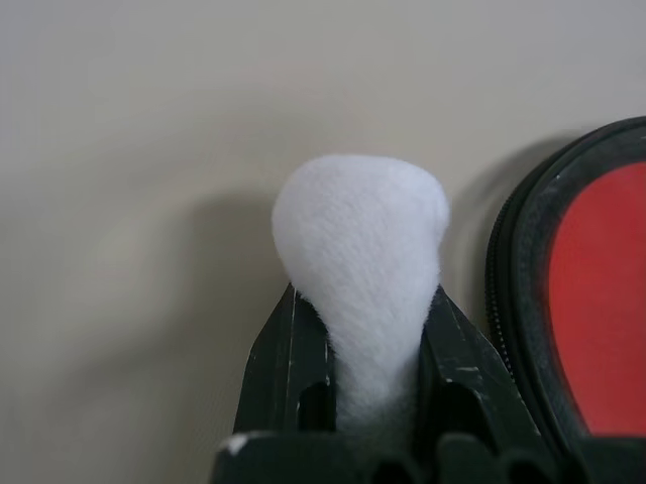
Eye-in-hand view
* **3D dist the spot at (290, 209) to the spot at (583, 149) (centimetres):** 10.4
* **straight-line distance the spot at (396, 250) to the spot at (334, 248) (centimetres):** 1.0
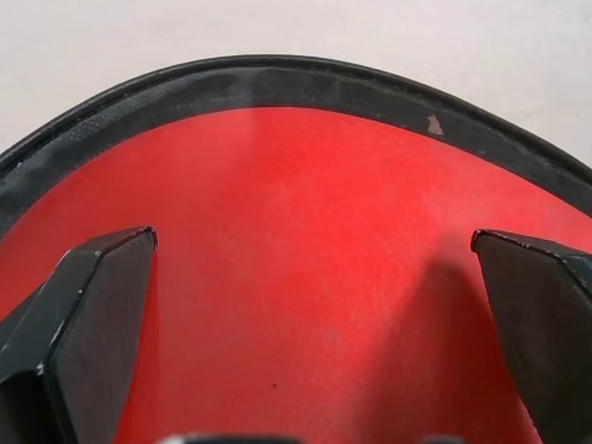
* **3D dist the spot at (17, 171) to the spot at (176, 405) (centimetres):** 6.5
* **straight-line distance the spot at (404, 360) to the spot at (175, 257) (centimetres):** 5.2
